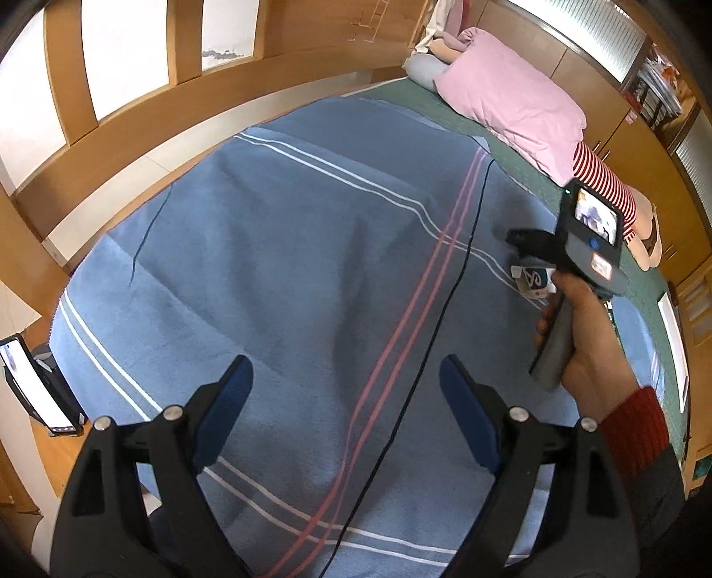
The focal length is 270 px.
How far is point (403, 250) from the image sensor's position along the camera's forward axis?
270 millimetres

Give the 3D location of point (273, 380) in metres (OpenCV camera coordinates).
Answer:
(-0.052, 0.068, 0.184)

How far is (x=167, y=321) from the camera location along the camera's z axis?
18.4cm

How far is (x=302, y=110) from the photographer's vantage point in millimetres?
383

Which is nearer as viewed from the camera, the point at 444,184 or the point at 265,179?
the point at 265,179

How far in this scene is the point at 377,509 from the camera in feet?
0.499

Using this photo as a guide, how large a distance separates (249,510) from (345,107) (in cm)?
55.4

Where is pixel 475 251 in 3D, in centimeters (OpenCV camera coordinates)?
(15.7, -4.2, 30.1)

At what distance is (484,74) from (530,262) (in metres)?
0.588

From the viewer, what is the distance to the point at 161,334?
17.7 centimetres

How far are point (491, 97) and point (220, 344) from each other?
2.594ft

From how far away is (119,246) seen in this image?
199 mm

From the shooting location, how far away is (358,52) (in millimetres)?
445

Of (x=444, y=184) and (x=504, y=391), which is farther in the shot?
(x=444, y=184)

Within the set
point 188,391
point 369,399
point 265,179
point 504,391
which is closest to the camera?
point 188,391

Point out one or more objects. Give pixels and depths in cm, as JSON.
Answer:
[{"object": "pink pillow", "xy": [507, 98], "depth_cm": 50.7}, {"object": "box", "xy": [532, 280], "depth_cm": 28.0}]

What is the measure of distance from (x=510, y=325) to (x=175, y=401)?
328 mm

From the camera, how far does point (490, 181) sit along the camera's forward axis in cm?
40.5
